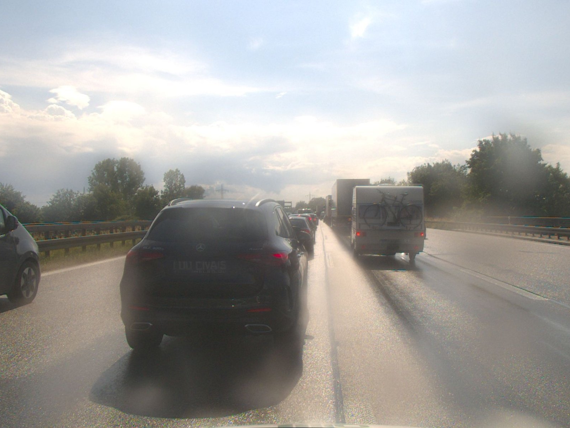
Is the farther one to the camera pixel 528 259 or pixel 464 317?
pixel 528 259

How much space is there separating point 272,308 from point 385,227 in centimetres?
1256

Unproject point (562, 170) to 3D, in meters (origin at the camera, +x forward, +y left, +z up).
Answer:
(55.25, -26.86, 3.98)

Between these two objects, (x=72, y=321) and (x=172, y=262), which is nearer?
(x=172, y=262)

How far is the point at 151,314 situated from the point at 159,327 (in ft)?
0.51

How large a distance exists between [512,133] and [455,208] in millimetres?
14612

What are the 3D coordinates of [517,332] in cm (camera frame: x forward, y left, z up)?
(737, -299, -145)

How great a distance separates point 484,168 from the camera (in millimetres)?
54848

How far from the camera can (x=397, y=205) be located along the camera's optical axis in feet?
58.2

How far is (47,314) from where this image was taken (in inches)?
341

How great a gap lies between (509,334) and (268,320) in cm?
365

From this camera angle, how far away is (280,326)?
537cm

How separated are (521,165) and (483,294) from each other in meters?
47.0

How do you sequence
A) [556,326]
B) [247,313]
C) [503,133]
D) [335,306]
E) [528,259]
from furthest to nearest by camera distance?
1. [503,133]
2. [528,259]
3. [335,306]
4. [556,326]
5. [247,313]

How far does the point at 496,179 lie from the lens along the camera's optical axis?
54122mm

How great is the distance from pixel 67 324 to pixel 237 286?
3722mm

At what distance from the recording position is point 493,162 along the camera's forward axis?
55.6m

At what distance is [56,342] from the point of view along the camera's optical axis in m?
6.87

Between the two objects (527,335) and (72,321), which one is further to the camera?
(72,321)

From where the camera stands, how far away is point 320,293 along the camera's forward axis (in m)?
11.1

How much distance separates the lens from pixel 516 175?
53649 millimetres

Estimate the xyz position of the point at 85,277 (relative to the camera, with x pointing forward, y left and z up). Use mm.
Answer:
(13778, 4744, -1446)

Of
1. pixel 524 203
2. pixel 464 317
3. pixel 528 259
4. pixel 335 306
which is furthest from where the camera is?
pixel 524 203
